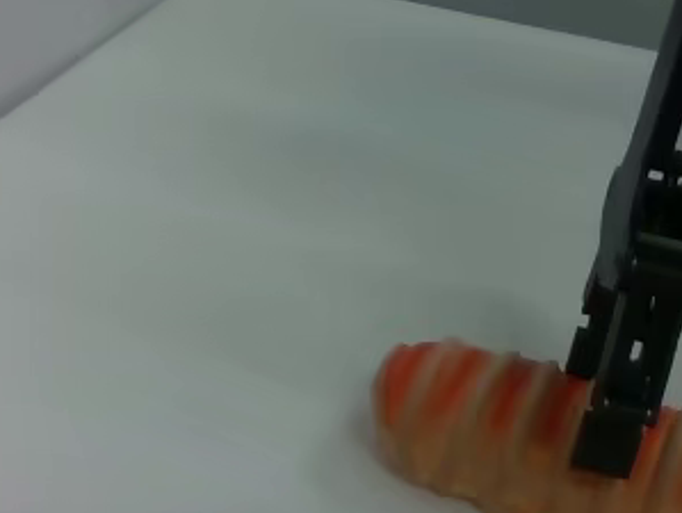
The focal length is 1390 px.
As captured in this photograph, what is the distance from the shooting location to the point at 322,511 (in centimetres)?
44.7

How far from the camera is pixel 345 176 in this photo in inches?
25.58

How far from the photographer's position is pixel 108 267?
1.843 ft

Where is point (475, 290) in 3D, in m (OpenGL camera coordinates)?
(0.055, -0.014, -0.572)

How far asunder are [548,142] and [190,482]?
319mm

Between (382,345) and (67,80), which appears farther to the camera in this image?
(67,80)

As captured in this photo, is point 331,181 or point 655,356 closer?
point 655,356

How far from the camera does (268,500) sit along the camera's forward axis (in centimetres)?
44.9

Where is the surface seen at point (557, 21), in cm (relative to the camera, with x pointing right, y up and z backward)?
(14.0, 15.2, -92.0)

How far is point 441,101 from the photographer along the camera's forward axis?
0.730m

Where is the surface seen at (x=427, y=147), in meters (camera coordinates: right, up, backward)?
(0.042, 0.053, -0.684)

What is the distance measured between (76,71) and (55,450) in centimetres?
31.0

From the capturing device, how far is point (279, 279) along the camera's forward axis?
567mm

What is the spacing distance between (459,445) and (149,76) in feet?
1.140

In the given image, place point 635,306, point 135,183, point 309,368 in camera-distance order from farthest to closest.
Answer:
1. point 135,183
2. point 309,368
3. point 635,306

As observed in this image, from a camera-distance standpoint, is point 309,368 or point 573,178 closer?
point 309,368

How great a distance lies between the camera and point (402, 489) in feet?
1.506

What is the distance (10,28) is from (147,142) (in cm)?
8.2

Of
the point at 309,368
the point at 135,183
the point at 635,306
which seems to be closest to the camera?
the point at 635,306

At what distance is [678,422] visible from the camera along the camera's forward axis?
17.70 inches

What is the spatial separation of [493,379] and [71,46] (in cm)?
35.6

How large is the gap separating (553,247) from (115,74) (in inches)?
10.10

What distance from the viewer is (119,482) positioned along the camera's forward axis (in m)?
0.449
